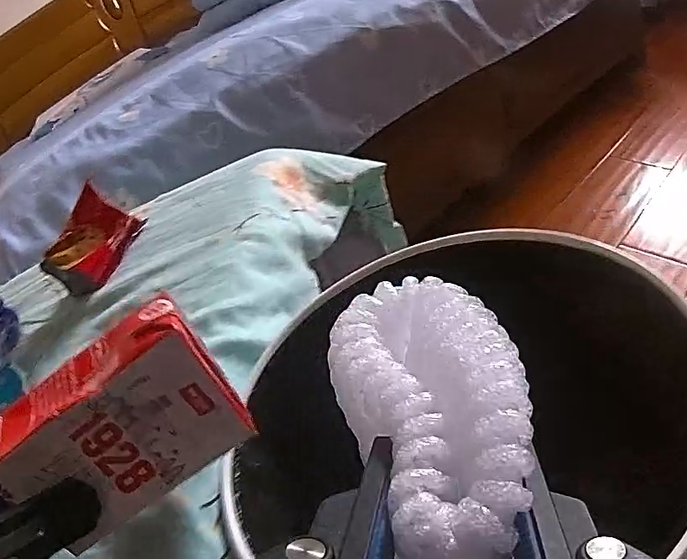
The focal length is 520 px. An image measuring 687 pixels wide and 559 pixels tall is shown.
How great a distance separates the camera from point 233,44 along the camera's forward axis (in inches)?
28.45

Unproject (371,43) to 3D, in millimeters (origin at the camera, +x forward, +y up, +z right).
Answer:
(763, 375, 30)

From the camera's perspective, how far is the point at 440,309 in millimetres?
127

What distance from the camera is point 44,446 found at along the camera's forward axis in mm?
130

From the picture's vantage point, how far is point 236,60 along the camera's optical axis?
2.297 ft

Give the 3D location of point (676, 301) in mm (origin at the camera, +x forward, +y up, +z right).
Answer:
(173, -7, 129)

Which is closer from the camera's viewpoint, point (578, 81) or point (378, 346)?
point (378, 346)

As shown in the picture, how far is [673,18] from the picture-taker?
1595 millimetres

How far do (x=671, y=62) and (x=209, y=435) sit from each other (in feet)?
5.71

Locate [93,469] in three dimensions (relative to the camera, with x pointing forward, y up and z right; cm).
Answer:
(13.8, -5.5, -7.9)

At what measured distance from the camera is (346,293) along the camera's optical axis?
0.26 m

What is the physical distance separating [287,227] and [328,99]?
18.89 inches

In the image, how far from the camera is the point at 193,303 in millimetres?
271

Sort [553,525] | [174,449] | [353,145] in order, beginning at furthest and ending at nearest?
[353,145] > [174,449] > [553,525]

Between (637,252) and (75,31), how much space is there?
2.54m

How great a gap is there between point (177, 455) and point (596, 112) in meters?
1.37

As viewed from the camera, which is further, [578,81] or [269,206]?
[578,81]

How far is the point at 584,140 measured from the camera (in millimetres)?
1125

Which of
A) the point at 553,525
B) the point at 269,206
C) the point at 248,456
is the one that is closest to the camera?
the point at 553,525

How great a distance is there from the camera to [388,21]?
77.5cm

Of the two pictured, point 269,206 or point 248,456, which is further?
point 269,206

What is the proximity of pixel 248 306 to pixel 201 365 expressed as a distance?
4.86 inches

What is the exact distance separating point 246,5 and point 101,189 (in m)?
1.28
